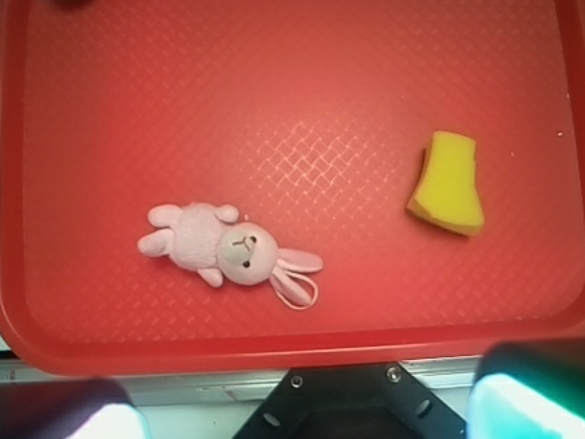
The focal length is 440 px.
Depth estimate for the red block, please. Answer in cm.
The camera can't see the red block from here.
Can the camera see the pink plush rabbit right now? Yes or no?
Yes
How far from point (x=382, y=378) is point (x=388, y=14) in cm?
Around 24.9 centimetres
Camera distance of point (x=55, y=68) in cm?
Around 31.6 centimetres
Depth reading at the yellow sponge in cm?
Around 28.0 centimetres
